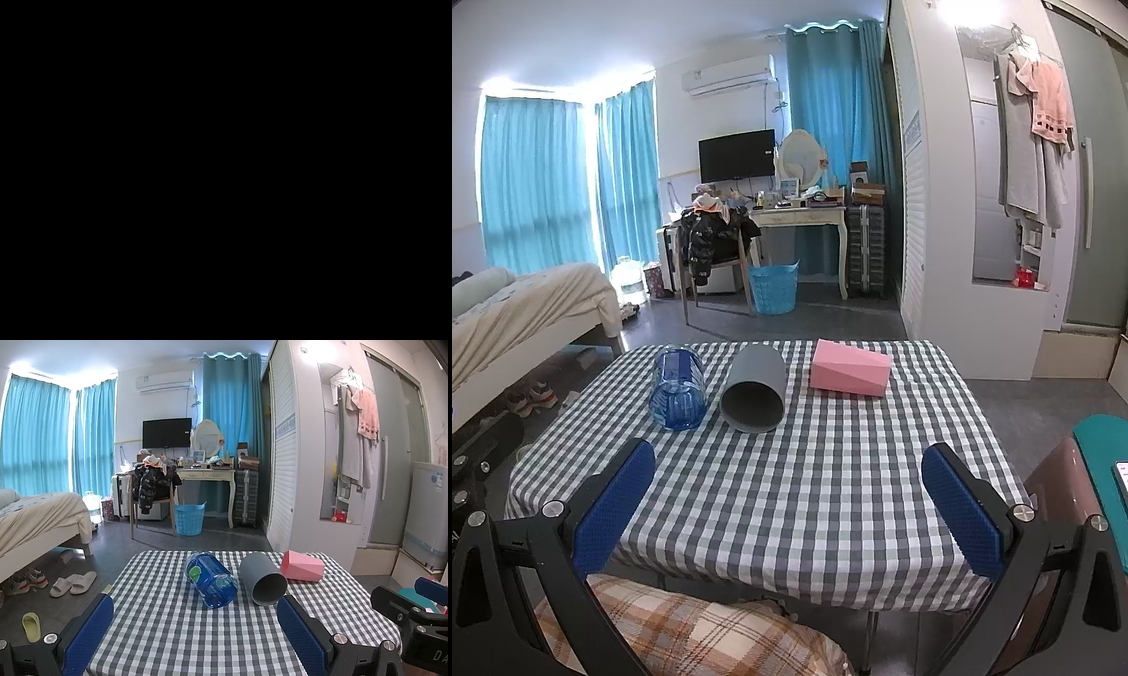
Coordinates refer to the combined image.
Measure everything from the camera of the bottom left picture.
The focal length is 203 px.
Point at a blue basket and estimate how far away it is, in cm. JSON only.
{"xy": [189, 519], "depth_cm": 212.9}
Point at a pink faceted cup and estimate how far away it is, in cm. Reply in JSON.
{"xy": [302, 566], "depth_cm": 38.9}
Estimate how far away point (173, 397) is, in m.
2.36
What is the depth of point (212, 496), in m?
2.69
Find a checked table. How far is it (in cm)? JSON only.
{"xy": [189, 639], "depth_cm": 27.0}
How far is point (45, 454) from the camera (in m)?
2.32
